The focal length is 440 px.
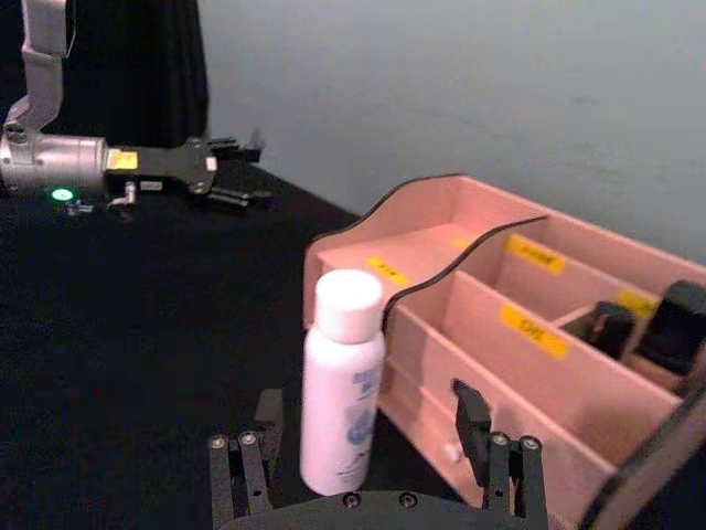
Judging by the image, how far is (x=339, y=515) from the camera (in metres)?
0.098

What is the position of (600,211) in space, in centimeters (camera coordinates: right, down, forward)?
(24.8, -5.3, 42.8)

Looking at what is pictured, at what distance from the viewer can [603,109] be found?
1.319ft

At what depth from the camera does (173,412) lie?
12.74 inches

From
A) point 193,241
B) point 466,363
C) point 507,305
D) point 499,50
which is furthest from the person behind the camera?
point 193,241

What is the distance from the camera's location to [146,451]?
0.293m

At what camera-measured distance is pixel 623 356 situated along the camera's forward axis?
10.71 inches

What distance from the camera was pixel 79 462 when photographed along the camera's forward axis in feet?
0.922

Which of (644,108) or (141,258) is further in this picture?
(141,258)

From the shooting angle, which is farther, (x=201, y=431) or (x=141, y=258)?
(x=141, y=258)

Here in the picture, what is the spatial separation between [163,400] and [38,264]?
0.935ft

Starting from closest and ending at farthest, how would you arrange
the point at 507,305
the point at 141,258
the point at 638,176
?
the point at 507,305
the point at 638,176
the point at 141,258

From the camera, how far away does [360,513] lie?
98 mm

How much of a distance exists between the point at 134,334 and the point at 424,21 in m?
0.476

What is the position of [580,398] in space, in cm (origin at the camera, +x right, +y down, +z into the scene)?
(14.1, 8.1, 26.4)

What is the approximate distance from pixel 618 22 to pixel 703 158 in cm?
13.8

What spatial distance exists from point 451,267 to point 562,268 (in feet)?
0.265

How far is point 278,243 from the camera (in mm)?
592

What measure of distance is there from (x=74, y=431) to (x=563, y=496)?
0.312 m

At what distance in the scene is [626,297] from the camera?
28.8 cm

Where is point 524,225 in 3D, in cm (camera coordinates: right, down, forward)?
(14.5, -3.3, 36.1)

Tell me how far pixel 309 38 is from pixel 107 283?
0.480 metres
